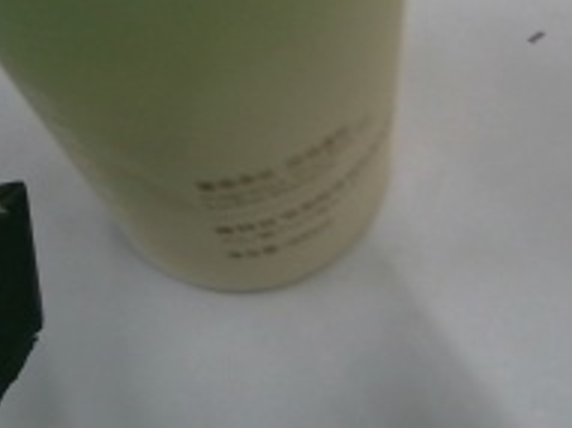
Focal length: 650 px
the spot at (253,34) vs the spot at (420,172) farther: The spot at (420,172)
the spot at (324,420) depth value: 155 mm
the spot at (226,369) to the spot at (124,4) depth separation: 85 mm
